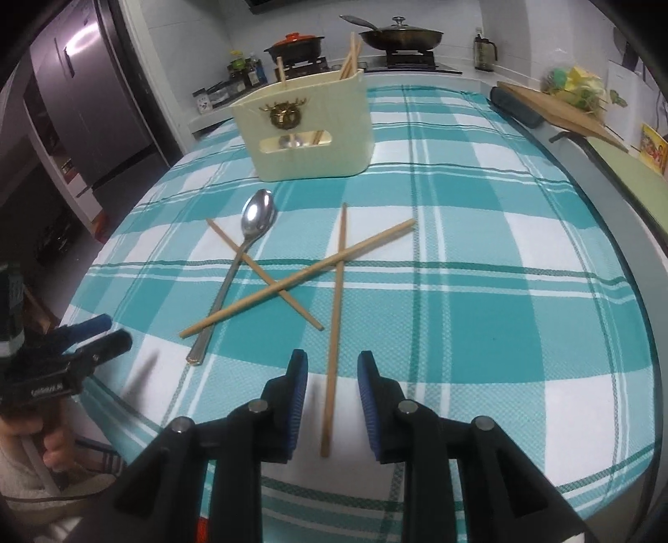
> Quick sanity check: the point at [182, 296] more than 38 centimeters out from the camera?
no
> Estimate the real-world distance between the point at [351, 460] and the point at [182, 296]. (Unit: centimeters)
21.7 centimeters
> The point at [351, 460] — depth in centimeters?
12.4 centimeters
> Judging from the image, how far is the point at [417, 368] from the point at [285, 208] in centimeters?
22.2 centimeters
